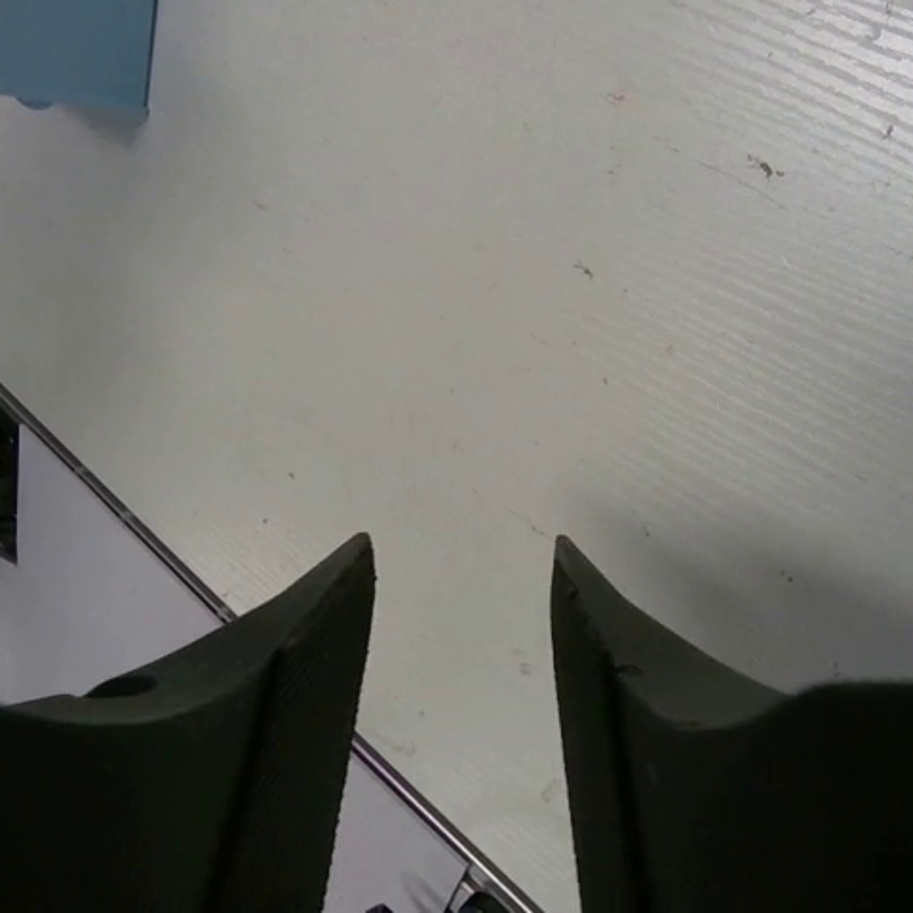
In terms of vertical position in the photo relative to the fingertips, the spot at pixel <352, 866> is further down.
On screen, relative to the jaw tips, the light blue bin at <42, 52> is higher.
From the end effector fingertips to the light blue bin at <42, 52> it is 0.307 metres.
